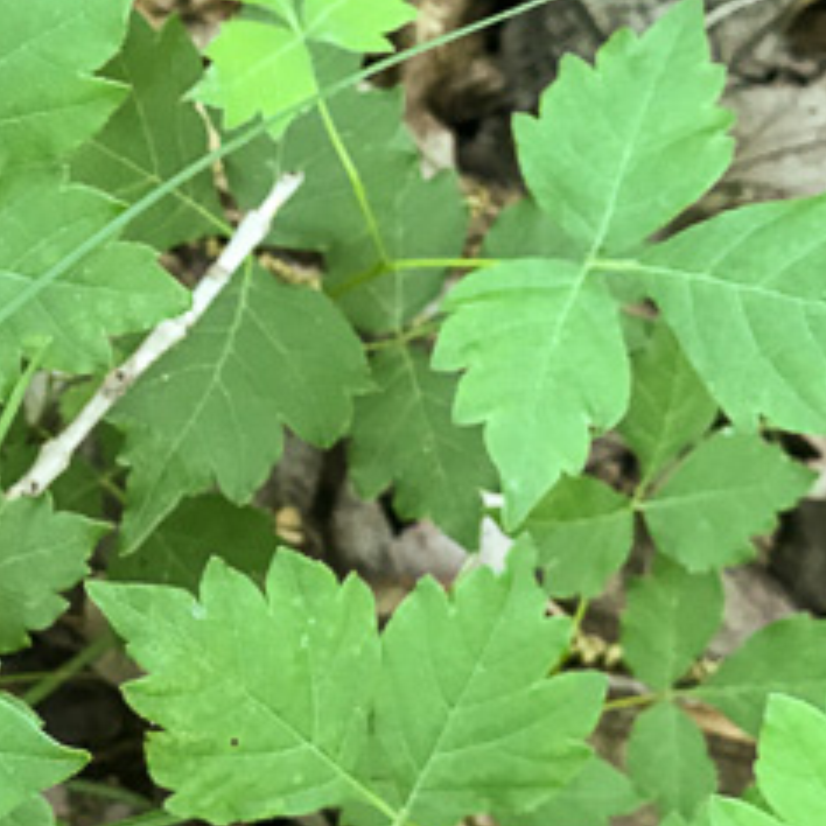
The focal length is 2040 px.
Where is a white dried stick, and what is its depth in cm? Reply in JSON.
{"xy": [159, 341], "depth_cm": 33.8}
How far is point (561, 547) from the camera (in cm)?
38.1
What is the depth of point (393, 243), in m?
0.359
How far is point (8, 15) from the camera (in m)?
0.297
